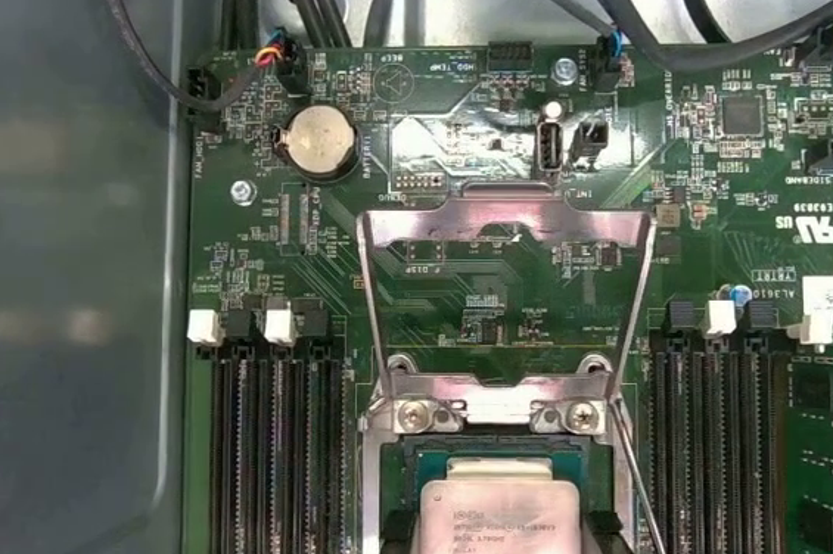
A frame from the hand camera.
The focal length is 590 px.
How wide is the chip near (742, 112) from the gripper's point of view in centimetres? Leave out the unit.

1.2

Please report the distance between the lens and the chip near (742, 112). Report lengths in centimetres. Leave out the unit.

17.0

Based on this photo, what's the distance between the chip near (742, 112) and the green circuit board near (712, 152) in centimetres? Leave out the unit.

1.5

